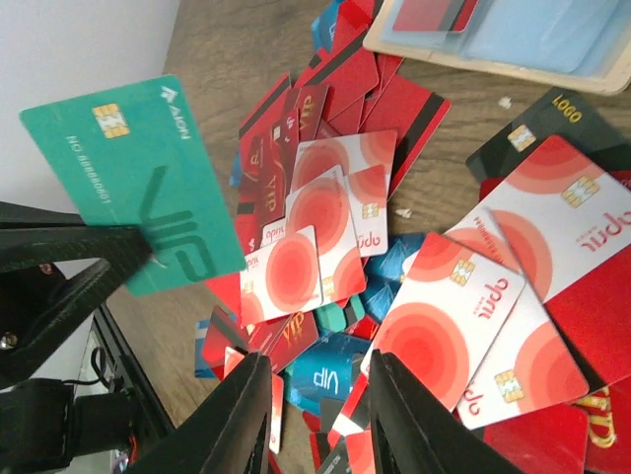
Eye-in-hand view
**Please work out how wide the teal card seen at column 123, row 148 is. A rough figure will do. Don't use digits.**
five centimetres

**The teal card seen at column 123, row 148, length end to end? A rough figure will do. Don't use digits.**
eight centimetres

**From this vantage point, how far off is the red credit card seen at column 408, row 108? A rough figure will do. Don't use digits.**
twenty-three centimetres

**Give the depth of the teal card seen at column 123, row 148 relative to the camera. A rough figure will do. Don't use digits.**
fourteen centimetres

